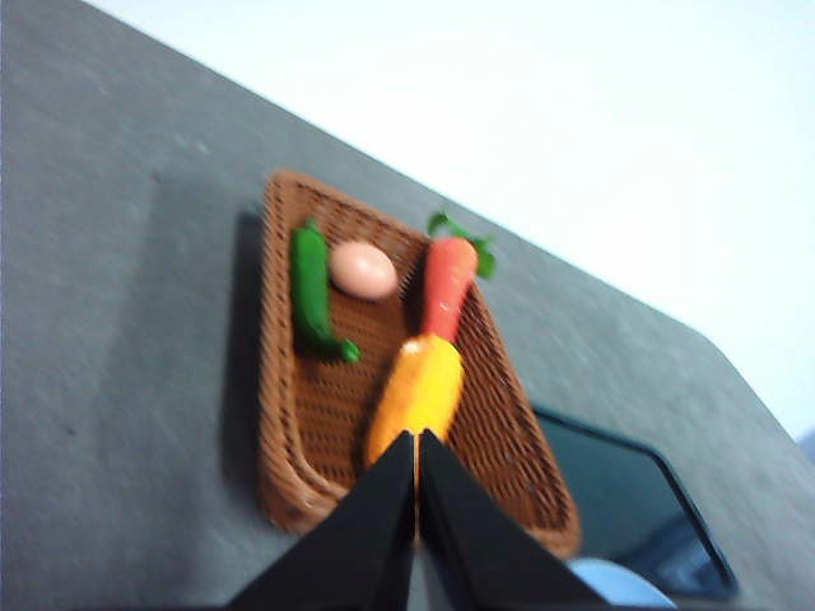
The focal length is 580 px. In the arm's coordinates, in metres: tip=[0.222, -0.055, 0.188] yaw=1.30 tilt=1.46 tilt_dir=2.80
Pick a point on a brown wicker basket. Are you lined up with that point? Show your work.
Brown wicker basket: at (287, 419)
Spot straight below the gripper: below the picture
Gap right in the picture ≈ -0.006 m
Gap up in the picture ≈ 0.110 m
Picture right, in the arm's axes = (cos(yaw), sin(yaw)) = (cos(1.30), sin(1.30)) = (0.267, 0.964)
Picture up, in the arm's axes = (-sin(yaw), cos(yaw)) = (-0.964, 0.267)
Move = gap right * picture right + gap up * picture up = -0.006 * (0.267, 0.964) + 0.110 * (-0.964, 0.267) = (-0.108, 0.024) m
Goal = tip + move = (0.222, -0.055) + (-0.108, 0.024) = (0.114, -0.031) m
Distance to move = sqrt((-0.108)^2 + 0.024^2) = 0.111 m
Lined up (within 0.02 m)? 0.111 >= 0.02, so no
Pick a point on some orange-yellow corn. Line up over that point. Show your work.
Orange-yellow corn: at (419, 393)
Spot straight below the gripper: below the picture
Gap right in the picture ≈ 0.067 m
Gap up in the picture ≈ 0.185 m
Picture right, in the arm's axes = (cos(yaw), sin(yaw)) = (cos(1.30), sin(1.30)) = (0.267, 0.964)
Picture up, in the arm's axes = (-sin(yaw), cos(yaw)) = (-0.964, 0.267)
Move = gap right * picture right + gap up * picture up = 0.067 * (0.267, 0.964) + 0.185 * (-0.964, 0.267) = (-0.160, 0.114) m
Goal = tip + move = (0.222, -0.055) + (-0.160, 0.114) = (0.062, 0.059) m
Distance to move = sqrt((-0.160)^2 + 0.114^2) = 0.196 m
Already lined up (within 0.02 m)? 0.196 >= 0.02, so no
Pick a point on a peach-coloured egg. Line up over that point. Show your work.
Peach-coloured egg: at (364, 271)
Spot straight below the gripper: below the picture
Gap right in the picture ≈ 0.021 m
Gap up in the picture ≈ 0.314 m
Picture right, in the arm's axes = (cos(yaw), sin(yaw)) = (cos(1.30), sin(1.30)) = (0.267, 0.964)
Picture up, in the arm's axes = (-sin(yaw), cos(yaw)) = (-0.964, 0.267)
Move = gap right * picture right + gap up * picture up = 0.021 * (0.267, 0.964) + 0.314 * (-0.964, 0.267) = (-0.297, 0.104) m
Goal = tip + move = (0.222, -0.055) + (-0.297, 0.104) = (-0.075, 0.049) m
Distance to move = sqrt((-0.297)^2 + 0.104^2) = 0.315 m
Already lined up (within 0.02 m)? 0.315 >= 0.02, so no
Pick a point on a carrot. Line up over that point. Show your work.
Carrot: at (445, 284)
Spot straight below the gripper: below the picture
Gap right in the picture ≈ 0.084 m
Gap up in the picture ≈ 0.326 m
Picture right, in the arm's axes = (cos(yaw), sin(yaw)) = (cos(1.30), sin(1.30)) = (0.267, 0.964)
Picture up, in the arm's axes = (-sin(yaw), cos(yaw)) = (-0.964, 0.267)
Move = gap right * picture right + gap up * picture up = 0.084 * (0.267, 0.964) + 0.326 * (-0.964, 0.267) = (-0.292, 0.168) m
Goal = tip + move = (0.222, -0.055) + (-0.292, 0.168) = (-0.070, 0.113) m
Distance to move = sqrt((-0.292)^2 + 0.168^2) = 0.337 m
Already lined up (within 0.02 m)? 0.337 >= 0.02, so no
